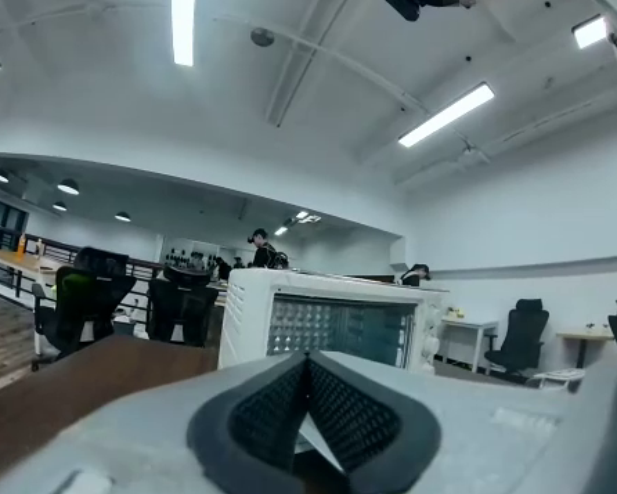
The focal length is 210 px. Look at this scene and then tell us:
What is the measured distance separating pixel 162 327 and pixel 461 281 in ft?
12.277

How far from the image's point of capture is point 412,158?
10.271ft

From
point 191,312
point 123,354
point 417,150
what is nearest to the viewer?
point 123,354

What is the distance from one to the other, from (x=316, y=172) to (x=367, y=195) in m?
0.978

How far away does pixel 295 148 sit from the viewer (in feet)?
9.579

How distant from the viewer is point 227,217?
4.255m

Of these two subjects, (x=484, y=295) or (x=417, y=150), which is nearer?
(x=484, y=295)

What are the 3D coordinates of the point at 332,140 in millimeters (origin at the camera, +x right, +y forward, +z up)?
(412, 3216, 1765)

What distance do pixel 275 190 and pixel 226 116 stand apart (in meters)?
1.273

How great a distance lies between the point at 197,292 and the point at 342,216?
2320 millimetres

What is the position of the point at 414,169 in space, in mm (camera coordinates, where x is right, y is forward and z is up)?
(1875, 3349, 1361)

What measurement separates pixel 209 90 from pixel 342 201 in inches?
100.08

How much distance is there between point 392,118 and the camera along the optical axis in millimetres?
2573

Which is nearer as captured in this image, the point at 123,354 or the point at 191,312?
the point at 123,354

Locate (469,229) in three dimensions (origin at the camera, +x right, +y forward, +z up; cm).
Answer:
(242.5, 271.0, 26.5)

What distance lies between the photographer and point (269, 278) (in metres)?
0.243

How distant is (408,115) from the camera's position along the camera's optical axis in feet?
7.908

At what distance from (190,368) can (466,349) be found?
335.1 centimetres

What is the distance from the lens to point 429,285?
323.3cm

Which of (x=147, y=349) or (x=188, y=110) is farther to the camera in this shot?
(x=188, y=110)

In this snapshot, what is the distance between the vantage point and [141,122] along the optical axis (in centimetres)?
199.5

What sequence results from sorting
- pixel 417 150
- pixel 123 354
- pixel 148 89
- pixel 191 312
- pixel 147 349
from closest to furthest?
pixel 123 354 → pixel 147 349 → pixel 191 312 → pixel 148 89 → pixel 417 150

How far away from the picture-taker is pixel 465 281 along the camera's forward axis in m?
2.688
